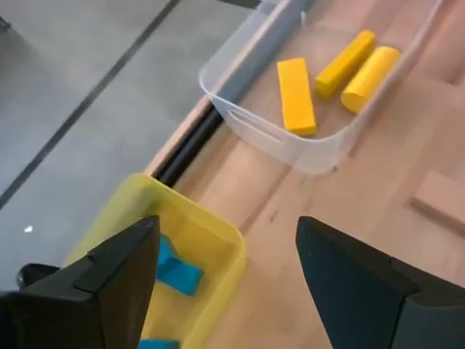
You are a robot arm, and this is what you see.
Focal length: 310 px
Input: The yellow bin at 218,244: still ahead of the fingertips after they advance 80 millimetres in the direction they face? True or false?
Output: True.
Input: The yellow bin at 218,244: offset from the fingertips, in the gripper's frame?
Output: 2 millimetres to the right, 107 millimetres down and 163 millimetres forward.
